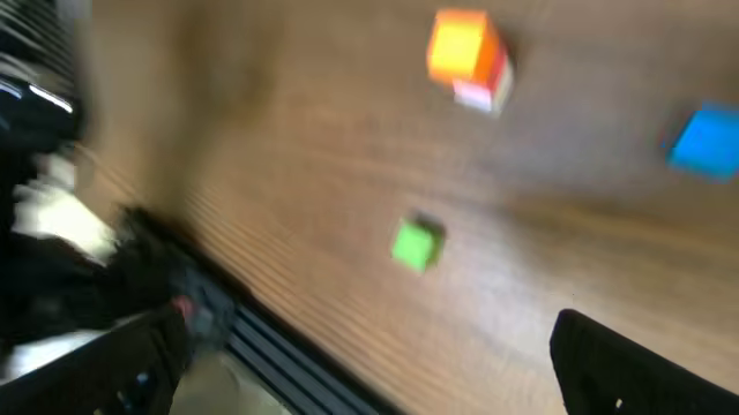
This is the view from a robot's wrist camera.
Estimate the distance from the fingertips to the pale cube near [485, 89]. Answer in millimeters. 169
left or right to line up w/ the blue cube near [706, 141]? right
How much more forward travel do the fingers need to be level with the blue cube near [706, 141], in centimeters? 10.5
